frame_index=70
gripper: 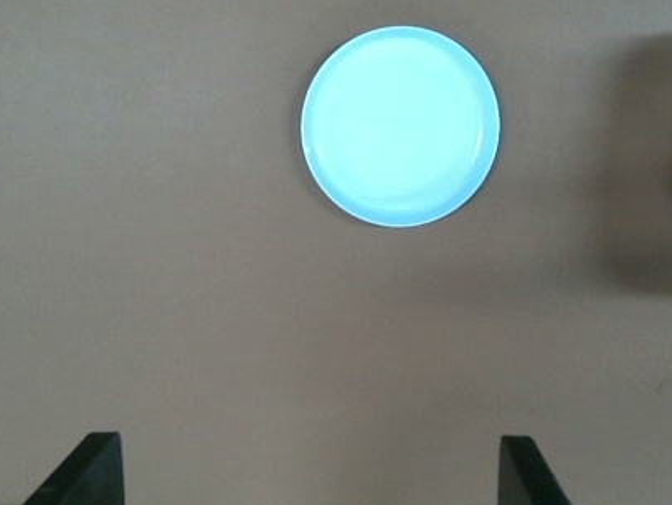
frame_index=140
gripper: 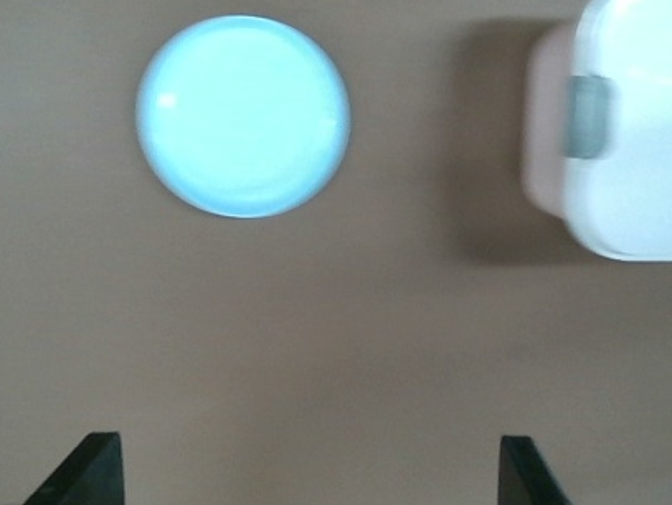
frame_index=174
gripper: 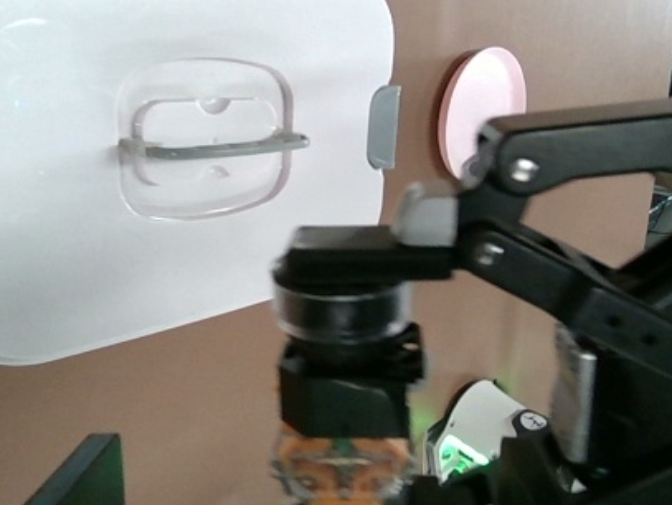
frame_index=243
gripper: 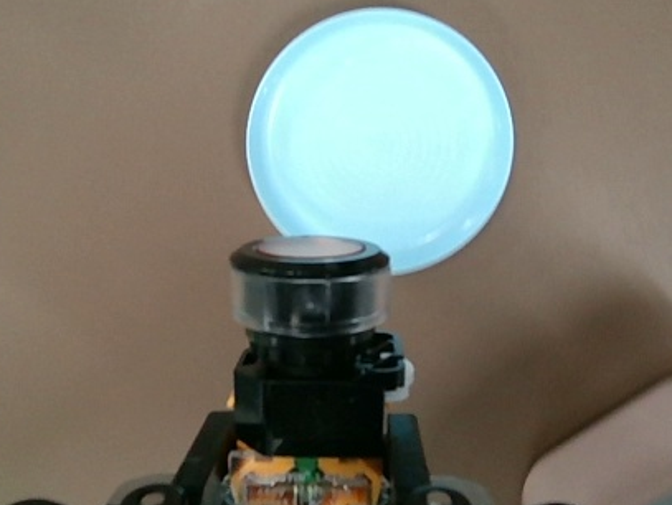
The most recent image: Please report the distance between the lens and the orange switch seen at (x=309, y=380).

0.137 m

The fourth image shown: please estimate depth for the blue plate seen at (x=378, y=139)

0.454 m

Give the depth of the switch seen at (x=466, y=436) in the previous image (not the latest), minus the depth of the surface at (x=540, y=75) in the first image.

0.375 m

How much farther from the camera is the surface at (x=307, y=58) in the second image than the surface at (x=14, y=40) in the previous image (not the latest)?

0.295 m

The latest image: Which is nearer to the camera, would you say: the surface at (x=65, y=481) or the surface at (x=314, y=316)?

the surface at (x=314, y=316)

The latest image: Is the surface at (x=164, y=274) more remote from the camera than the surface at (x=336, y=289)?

yes

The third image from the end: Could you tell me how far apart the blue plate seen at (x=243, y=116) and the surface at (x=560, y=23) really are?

0.336 m

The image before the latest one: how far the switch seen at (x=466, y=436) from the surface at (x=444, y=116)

0.490 m

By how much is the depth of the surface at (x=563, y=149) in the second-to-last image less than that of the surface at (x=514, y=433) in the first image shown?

0.515 m

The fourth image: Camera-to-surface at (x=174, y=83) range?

0.452 m

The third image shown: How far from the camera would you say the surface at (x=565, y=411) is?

0.179 m

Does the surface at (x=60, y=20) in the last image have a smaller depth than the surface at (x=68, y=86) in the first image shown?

yes

